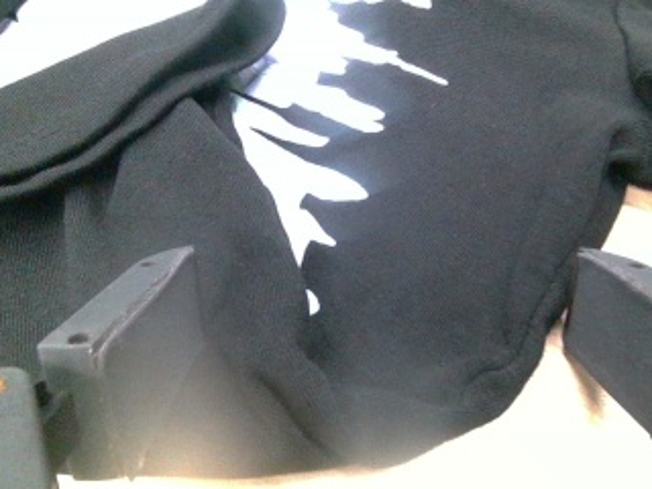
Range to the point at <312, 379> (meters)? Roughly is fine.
roughly 0.08m
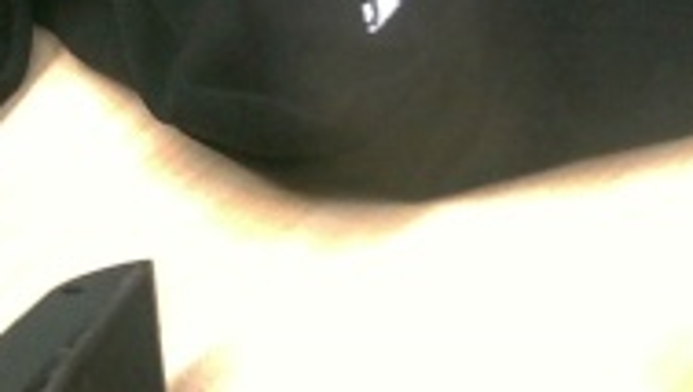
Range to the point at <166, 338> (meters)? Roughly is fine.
roughly 0.11m
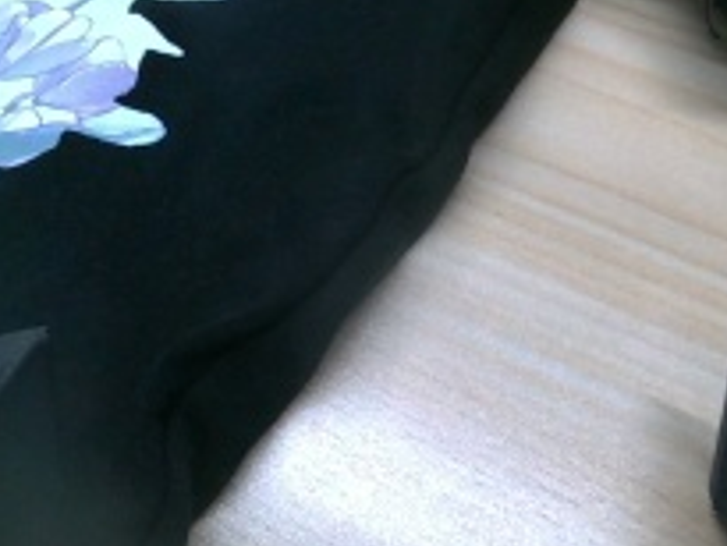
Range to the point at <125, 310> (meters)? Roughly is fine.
roughly 0.11m
